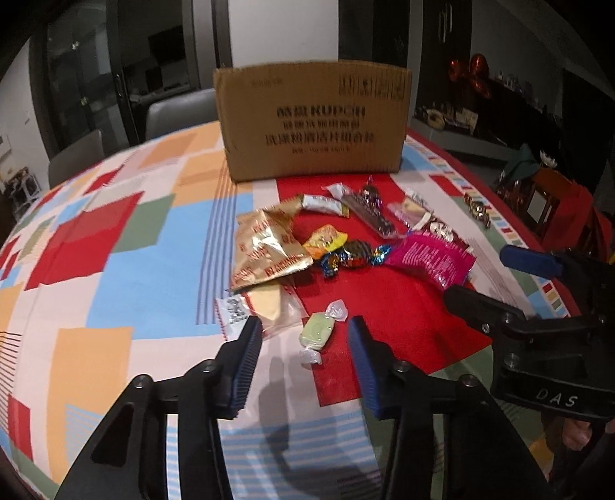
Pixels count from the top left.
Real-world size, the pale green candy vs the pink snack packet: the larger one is the pink snack packet.
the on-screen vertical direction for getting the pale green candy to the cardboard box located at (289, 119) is up
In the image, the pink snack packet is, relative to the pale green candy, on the right.
